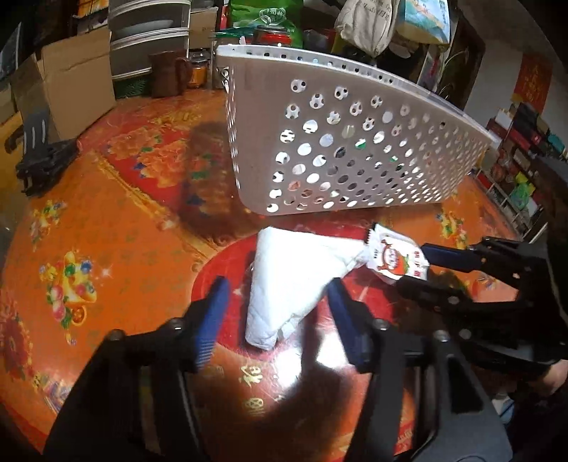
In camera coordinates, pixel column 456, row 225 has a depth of 0.219 metres.
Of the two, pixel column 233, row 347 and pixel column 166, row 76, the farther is pixel column 166, row 76.
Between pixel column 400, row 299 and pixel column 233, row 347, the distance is 0.129 metres.
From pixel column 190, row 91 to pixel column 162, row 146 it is 0.279 metres.
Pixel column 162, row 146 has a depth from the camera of 0.239 metres.
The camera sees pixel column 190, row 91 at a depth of 0.411 metres.
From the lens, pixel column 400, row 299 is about 0.146 metres away.
